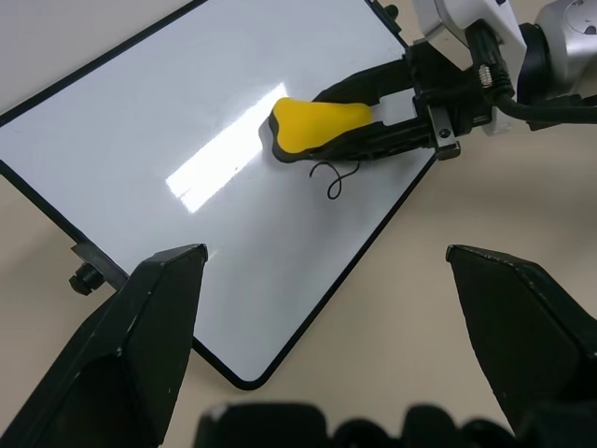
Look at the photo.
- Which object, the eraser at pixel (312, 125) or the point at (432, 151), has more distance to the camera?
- the point at (432, 151)
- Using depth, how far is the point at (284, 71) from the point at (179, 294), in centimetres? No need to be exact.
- 20cm
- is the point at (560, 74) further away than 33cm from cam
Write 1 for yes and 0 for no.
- 0
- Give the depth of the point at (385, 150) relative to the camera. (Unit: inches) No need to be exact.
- 9in
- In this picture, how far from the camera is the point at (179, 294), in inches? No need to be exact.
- 3in
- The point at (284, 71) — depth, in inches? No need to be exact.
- 10in
